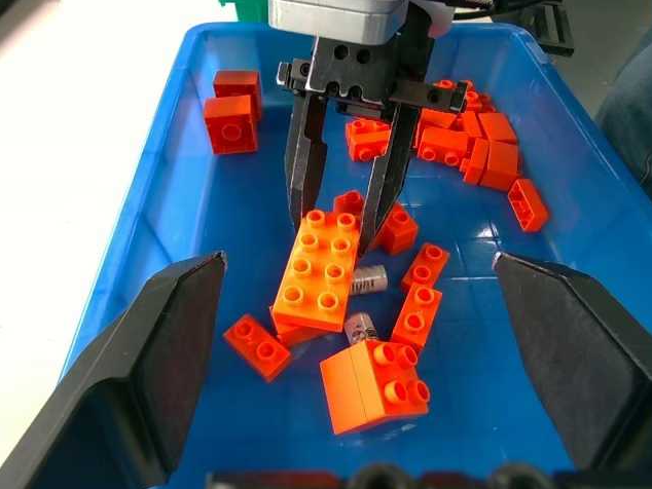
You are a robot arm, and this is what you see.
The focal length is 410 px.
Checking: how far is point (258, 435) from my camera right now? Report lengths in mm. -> 173 mm.
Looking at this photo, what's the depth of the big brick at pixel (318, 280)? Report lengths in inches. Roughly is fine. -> 7 in.
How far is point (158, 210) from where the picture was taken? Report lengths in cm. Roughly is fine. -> 19 cm.
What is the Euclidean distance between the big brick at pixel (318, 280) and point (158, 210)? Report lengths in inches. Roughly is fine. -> 3 in.
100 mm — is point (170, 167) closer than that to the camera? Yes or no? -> No.
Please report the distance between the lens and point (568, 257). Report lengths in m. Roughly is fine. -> 0.22 m.
